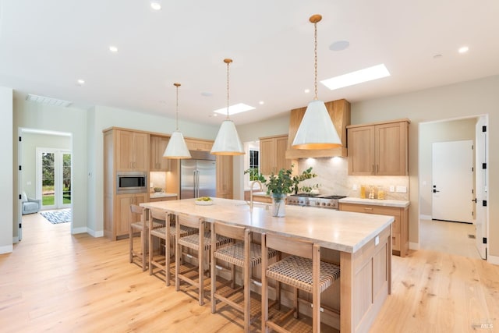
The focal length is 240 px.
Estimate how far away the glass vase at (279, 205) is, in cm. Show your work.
Edge pixels: (278, 193), (278, 217)
Actual span ≈ 25.1 cm
Apparent span = 217 - 193 = 24 px
Distance = focal length · actual span / apparent span = 240 · 25.1 / 24 = 251.0 cm
